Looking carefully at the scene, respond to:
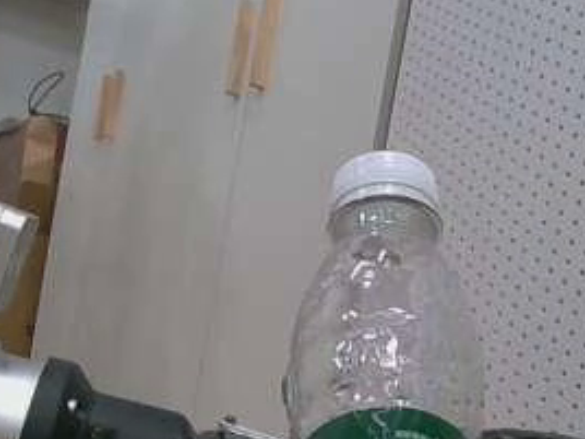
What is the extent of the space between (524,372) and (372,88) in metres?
0.48

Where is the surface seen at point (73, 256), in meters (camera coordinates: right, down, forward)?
(-0.540, 0.097, 2.152)

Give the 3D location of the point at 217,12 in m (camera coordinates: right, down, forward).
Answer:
(-0.131, -0.361, 1.592)

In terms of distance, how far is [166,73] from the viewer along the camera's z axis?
1.78 meters

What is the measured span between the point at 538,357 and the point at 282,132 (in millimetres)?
663

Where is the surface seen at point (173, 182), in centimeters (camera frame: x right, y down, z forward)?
(-21.9, -6.4, 162.3)

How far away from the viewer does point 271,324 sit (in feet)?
3.83

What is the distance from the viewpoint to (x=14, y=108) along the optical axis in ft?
9.54

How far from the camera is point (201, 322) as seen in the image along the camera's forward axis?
138.4 centimetres

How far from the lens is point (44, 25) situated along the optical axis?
116.55 inches

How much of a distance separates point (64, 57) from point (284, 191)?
1975 mm

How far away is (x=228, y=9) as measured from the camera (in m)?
1.55

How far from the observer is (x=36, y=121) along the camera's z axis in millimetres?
2482

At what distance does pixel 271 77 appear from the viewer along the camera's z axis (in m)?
1.34

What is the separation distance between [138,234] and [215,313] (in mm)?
458

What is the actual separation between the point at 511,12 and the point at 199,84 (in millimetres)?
878

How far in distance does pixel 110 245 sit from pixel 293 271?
86.0 centimetres

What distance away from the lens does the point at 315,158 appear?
1.16 metres
